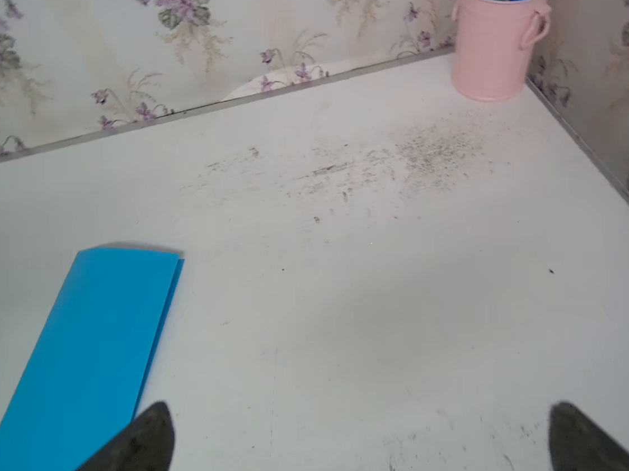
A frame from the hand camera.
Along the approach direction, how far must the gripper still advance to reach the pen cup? 40.0cm
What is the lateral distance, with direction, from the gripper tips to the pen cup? 16.1cm right
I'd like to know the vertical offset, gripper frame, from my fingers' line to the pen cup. 6.8cm up
